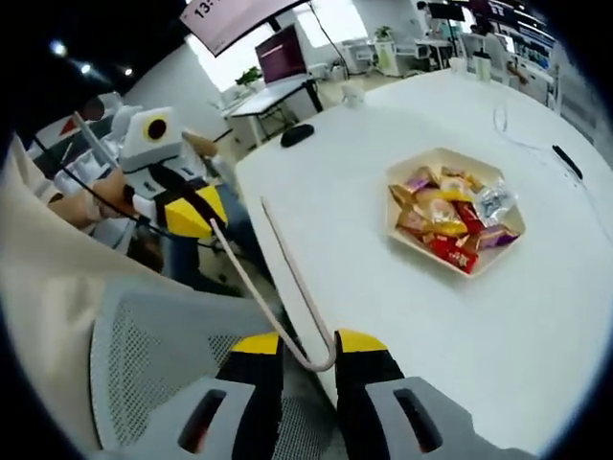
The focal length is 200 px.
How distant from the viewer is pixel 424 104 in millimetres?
405

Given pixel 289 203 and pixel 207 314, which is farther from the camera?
pixel 289 203

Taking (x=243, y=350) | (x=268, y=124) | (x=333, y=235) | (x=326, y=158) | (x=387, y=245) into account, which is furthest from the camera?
(x=268, y=124)

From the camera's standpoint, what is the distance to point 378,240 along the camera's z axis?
0.25 meters

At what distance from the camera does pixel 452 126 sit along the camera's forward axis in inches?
12.56

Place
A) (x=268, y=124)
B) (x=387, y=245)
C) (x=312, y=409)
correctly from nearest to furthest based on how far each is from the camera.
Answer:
1. (x=312, y=409)
2. (x=387, y=245)
3. (x=268, y=124)

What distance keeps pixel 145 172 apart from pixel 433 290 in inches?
13.43

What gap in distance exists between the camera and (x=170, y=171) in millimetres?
176

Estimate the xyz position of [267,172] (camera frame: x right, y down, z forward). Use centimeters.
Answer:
(-10.1, -15.6, 46.4)

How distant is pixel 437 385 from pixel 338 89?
4133 millimetres

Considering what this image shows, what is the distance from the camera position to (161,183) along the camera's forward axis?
170mm

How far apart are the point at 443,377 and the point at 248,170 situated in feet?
1.93

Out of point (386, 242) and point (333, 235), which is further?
point (333, 235)

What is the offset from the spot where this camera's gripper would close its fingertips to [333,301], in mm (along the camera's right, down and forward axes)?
(17, 20, 105)

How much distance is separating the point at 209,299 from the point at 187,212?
0.11 m

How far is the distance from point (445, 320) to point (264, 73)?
3.516ft

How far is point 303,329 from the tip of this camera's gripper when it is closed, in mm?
114

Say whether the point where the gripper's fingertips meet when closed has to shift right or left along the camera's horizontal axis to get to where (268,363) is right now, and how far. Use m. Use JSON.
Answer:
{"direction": "left", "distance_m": 0.028}

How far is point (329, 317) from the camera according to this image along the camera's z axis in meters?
0.22

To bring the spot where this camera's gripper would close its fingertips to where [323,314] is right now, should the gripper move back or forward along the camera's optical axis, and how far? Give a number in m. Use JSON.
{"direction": "forward", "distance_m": 0.100}

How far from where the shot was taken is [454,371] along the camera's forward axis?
0.433 ft

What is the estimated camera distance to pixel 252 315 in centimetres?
23.2

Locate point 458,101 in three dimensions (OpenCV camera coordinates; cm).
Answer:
(43.8, -40.4, 37.1)

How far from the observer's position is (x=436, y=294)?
0.613 ft

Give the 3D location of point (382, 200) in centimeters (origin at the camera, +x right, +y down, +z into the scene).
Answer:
(10.8, -5.6, 28.6)

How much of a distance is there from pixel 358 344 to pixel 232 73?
179.96 inches

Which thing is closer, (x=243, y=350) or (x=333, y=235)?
(x=243, y=350)
